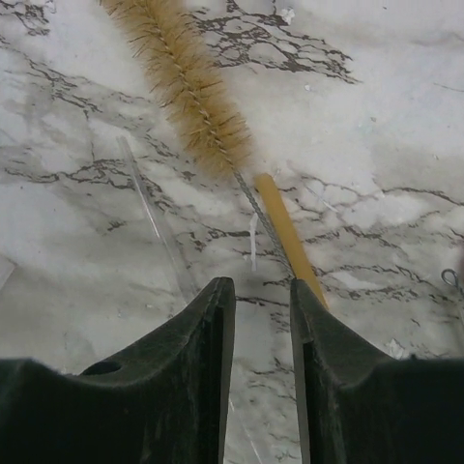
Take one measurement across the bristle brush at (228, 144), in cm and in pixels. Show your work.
True span ≈ 2.4 cm
Edges: (197, 163), (248, 133)
Apparent span = √((248 - 197)² + (163 - 133)²) = 59 px
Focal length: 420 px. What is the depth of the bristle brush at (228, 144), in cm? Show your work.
Distance from the camera = focal length × true span / apparent span = 420 × 2.4 / 59 = 17.1 cm
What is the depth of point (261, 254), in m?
0.175
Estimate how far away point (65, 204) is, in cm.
16.9
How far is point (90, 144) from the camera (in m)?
0.167
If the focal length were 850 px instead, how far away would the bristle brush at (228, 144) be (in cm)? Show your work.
Distance from the camera = focal length × true span / apparent span = 850 × 2.4 / 59 = 34.6 cm
